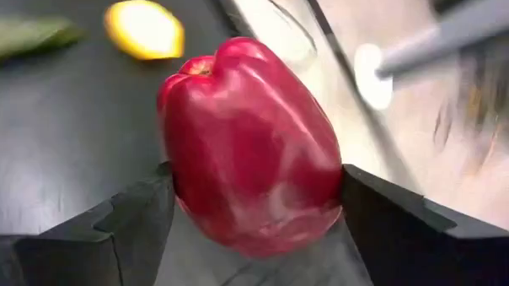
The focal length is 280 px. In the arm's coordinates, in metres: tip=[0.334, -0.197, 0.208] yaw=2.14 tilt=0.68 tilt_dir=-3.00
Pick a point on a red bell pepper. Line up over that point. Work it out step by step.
Red bell pepper: at (252, 143)
Where the gripper would land: (265, 180)
Gap right in the image ~ -0.012 m
Gap up in the image ~ 0.011 m
Image right, in the arm's axes = (cos(yaw), sin(yaw)) = (cos(2.14), sin(2.14)) = (-0.539, 0.842)
Image up, in the arm's axes = (-sin(yaw), cos(yaw)) = (-0.842, -0.539)
Move = gap right * image right + gap up * image up = -0.012 * (-0.539, 0.842) + 0.011 * (-0.842, -0.539) = (-0.003, -0.016) m
Target = tip + move = (0.334, -0.197) + (-0.003, -0.016) = (0.331, -0.213) m
Distance to move = sqrt((-0.003)**2 + (-0.016)**2) = 0.016 m
Lined up before the move (within 0.02 m)? 0.016 < 0.02, so yes
